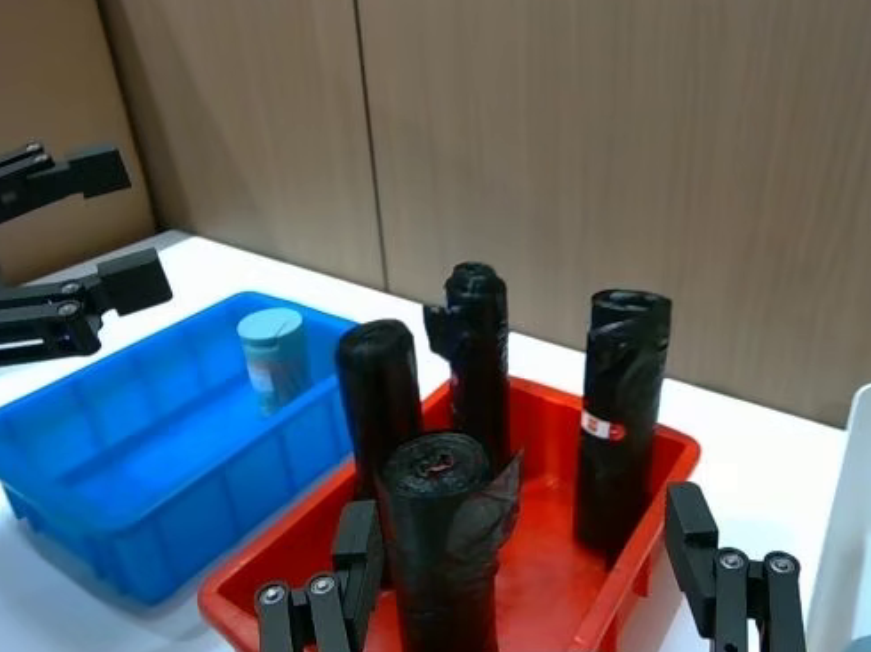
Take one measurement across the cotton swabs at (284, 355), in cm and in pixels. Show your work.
True span: about 4.4 cm
Endpoints: (248, 365), (306, 350)
Span in the image = sqrt((306 - 248)^2 + (365 - 350)^2) = 60 px
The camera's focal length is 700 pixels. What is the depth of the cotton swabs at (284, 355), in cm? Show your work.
Depth = focal length * true span / span in the image = 700 * 4.4 / 60 = 51.3 cm
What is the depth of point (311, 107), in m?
0.71
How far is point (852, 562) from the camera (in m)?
0.42
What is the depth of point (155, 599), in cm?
40.7
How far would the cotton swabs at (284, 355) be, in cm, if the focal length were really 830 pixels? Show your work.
Depth = focal length * true span / span in the image = 830 * 4.4 / 60 = 60.9 cm
